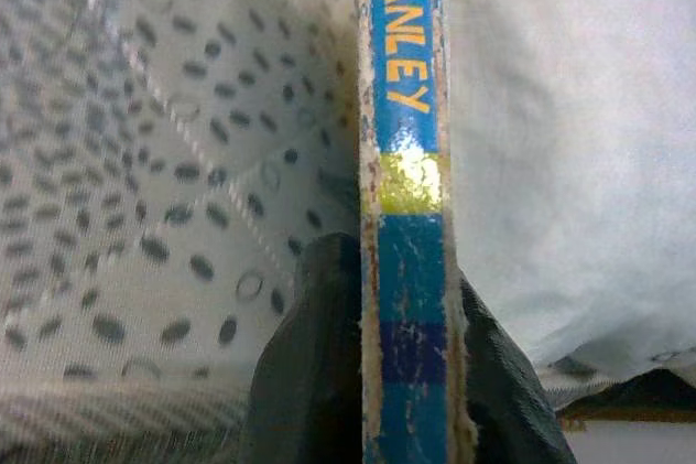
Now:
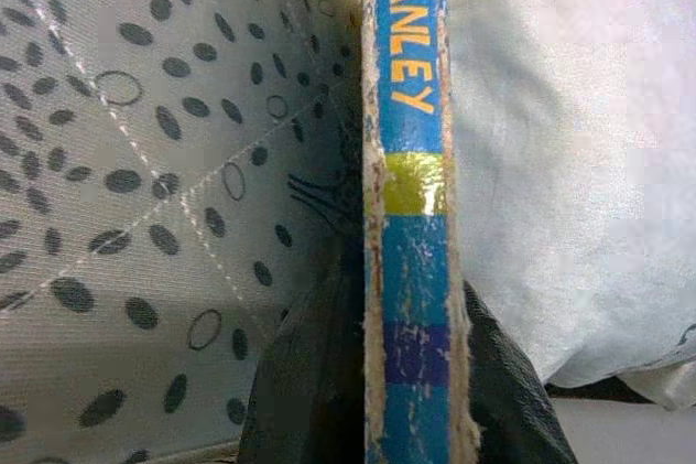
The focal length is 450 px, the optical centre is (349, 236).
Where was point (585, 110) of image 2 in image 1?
[581, 105]
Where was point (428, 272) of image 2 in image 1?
moved
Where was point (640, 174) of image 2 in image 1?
[638, 158]
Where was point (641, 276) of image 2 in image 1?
[648, 256]
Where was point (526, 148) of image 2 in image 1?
[529, 145]
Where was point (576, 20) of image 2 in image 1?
[569, 25]
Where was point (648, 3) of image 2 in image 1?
[637, 2]
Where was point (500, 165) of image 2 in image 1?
[505, 163]
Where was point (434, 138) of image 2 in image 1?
moved
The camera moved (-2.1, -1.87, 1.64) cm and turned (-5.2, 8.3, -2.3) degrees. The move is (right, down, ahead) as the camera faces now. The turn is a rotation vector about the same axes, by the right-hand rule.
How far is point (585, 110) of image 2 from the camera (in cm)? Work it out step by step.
Same point in image 1: (581, 105)
Lens distortion: small
Without the rotation = (581, 105) rotated by (5.2, -8.3, 2.3) degrees = (515, 77)
Disparity in x = 515 − 585 = -70 px
Pixels from centre = 515 − 349 = 166 px
Depth = (focal length × move right − pixels from centre × move ahead) / disparity = (450 × (-2.1) − 166 × 1.64) / (-70) = (-945 − 272.24) / (-70) = -1217.24 / (-70) = 17.4 cm
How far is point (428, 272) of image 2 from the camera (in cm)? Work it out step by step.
Same point in image 1: it moved, so can't triangulate
Estimated depth ≈ 6.2 cm
